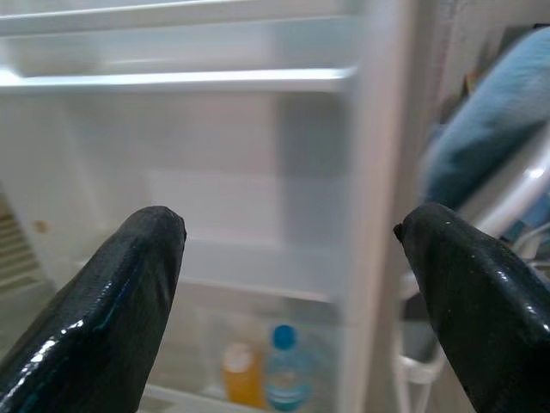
please estimate depth for point (378,83)
(Unit: millimetres) Just the number.
214
please estimate depth for point (474,306)
(Unit: millimetres) Just the number.
69
please estimate depth for the orange bottle near (241,374)
(Unit: millimetres) Just the number.
454
please estimate depth for point (275,244)
(Unit: millimetres) Just the number.
390
please estimate depth for point (160,326)
(Unit: millimetres) Just the number.
81
please estimate depth for point (109,284)
(Unit: millimetres) Just the number.
62
